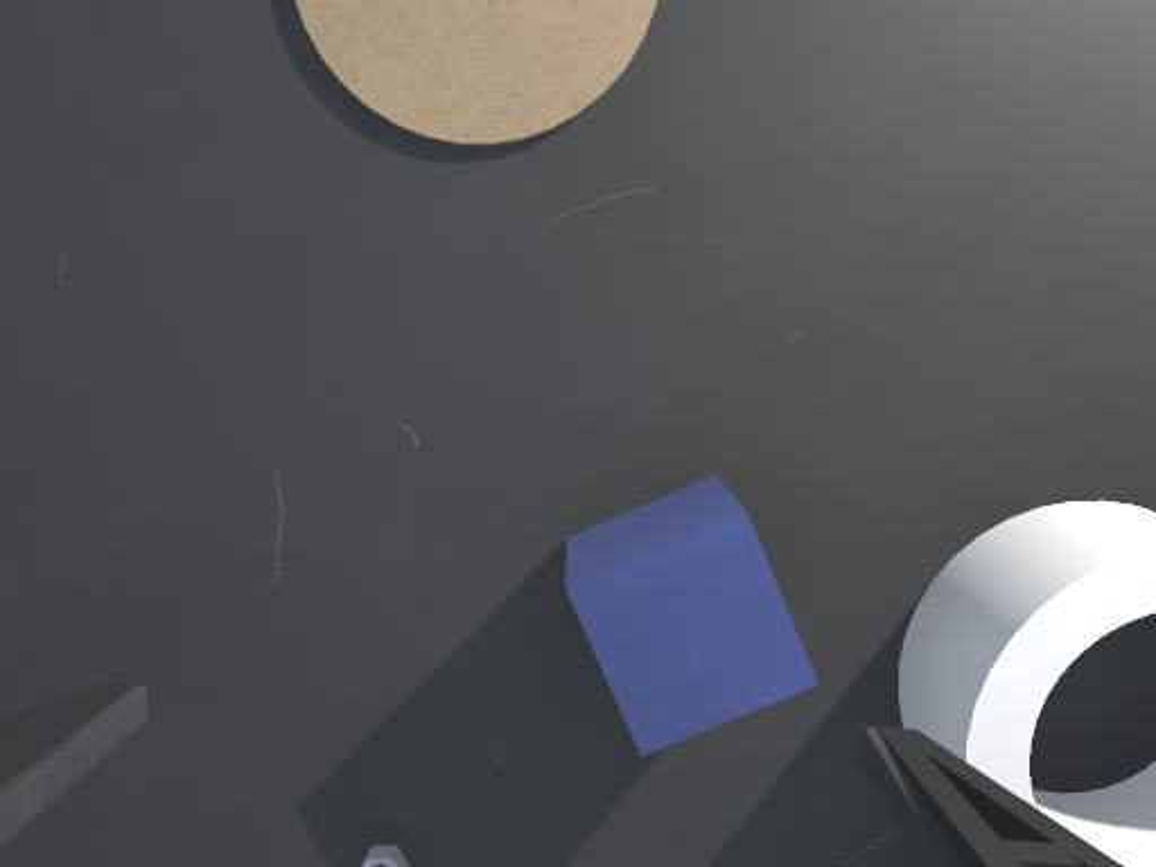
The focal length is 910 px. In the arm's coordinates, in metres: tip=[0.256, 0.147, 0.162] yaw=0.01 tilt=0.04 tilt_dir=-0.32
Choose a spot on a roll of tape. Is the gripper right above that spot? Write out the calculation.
Roll of tape: pixel (1019, 646)
Going straight down, the gripper lands at: (544, 472)
Gap right in the picture ≈ 0.119 m
Gap up in the picture ≈ -0.029 m
Picture right, in the arm's axes = (cos(yaw), sin(yaw)) = (cos(0.01), sin(0.01)) = (1.000, 0.010)
Picture up, in the arm's axes = (-sin(yaw), cos(yaw)) = (-0.010, 1.000)
Move = gap right · picture right + gap up · picture up = 0.119 · (1.000, 0.010) + (-0.029) · (-0.010, 1.000) = (0.119, -0.028) m
Target = tip + move = (0.256, 0.147) + (0.119, -0.028) = (0.375, 0.119) m
Length of the move = √(0.119² + (-0.028)²) = 0.122 m
Lined up (within 0.02 m)? 0.122 ≥ 0.02, so no
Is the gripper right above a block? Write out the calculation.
Block: pixel (685, 615)
Going straight down, the gripper lands at: (544, 472)
Gap right in the picture ≈ 0.037 m
Gap up in the picture ≈ -0.025 m
Picture right, in the arm's axes = (cos(yaw), sin(yaw)) = (cos(0.01), sin(0.01)) = (1.000, 0.010)
Picture up, in the arm's axes = (-sin(yaw), cos(yaw)) = (-0.010, 1.000)
Move = gap right · picture right + gap up · picture up = 0.037 · (1.000, 0.010) + (-0.025) · (-0.010, 1.000) = (0.037, -0.025) m
Target = tip + move = (0.256, 0.147) + (0.037, -0.025) = (0.293, 0.122) m
Length of the move = √(0.037² + (-0.025)²) = 0.045 m
Lined up (within 0.02 m)? 0.045 ≥ 0.02, so no
